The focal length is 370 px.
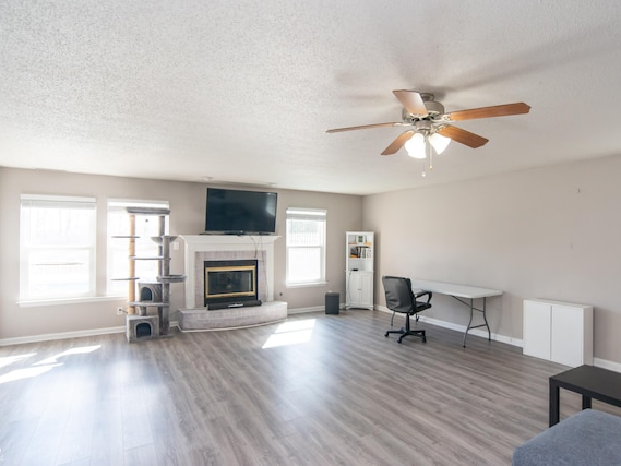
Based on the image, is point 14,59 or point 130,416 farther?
point 130,416

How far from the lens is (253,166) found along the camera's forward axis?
15.8ft

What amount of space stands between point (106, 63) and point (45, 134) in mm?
1903

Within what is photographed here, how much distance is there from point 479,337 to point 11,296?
665cm

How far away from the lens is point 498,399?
3299 mm

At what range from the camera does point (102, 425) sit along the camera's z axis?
291cm

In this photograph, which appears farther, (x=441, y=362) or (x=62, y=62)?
(x=441, y=362)

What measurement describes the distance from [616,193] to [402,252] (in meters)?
3.51

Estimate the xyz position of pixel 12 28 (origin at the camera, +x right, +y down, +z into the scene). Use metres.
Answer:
(-1.35, -0.92, 1.69)

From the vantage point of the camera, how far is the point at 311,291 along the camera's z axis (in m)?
7.38

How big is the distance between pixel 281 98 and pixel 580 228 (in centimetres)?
399

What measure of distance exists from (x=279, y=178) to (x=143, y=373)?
127 inches

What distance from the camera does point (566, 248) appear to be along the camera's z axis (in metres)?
4.45

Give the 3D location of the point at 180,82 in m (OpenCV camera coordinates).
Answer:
(-0.79, -0.92, 2.25)

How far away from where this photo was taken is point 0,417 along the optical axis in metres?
3.04

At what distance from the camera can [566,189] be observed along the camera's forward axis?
444 cm

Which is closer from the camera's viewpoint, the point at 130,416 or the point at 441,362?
the point at 130,416

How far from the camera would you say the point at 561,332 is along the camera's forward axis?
13.8 feet

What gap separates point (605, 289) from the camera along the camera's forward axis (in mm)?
4086

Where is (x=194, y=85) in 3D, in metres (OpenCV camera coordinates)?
(-0.72, -0.92, 2.29)

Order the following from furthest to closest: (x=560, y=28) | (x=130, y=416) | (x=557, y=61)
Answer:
(x=130, y=416) > (x=557, y=61) > (x=560, y=28)

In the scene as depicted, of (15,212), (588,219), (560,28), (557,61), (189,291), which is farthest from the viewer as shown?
(189,291)

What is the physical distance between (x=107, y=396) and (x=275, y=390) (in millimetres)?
1540
